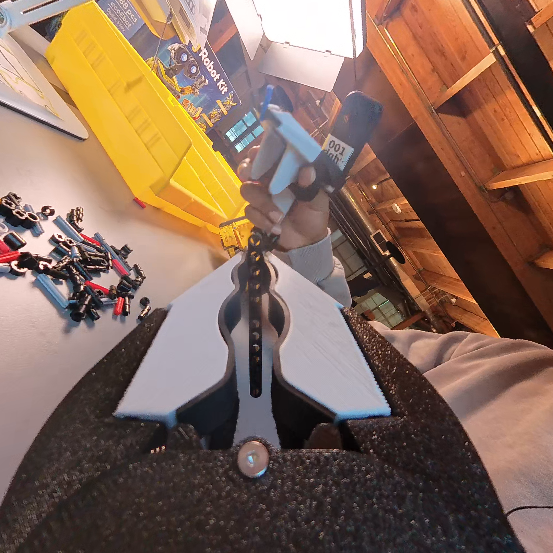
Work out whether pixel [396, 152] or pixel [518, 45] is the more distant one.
pixel [396, 152]
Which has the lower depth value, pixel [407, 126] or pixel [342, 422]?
pixel [342, 422]
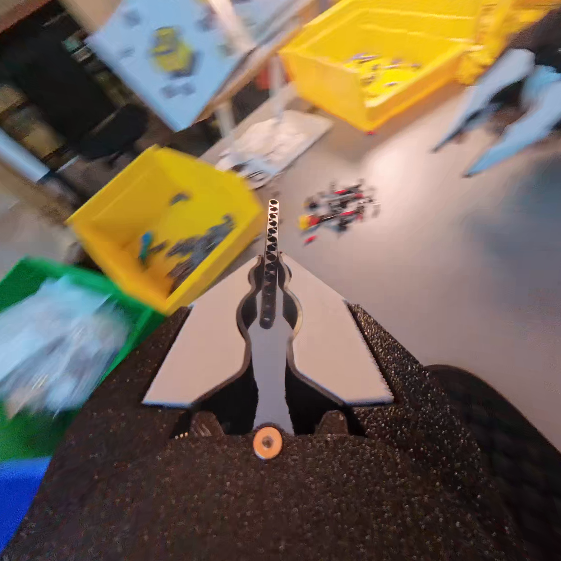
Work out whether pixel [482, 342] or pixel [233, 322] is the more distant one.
pixel [482, 342]
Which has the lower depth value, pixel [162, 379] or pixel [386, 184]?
pixel [162, 379]
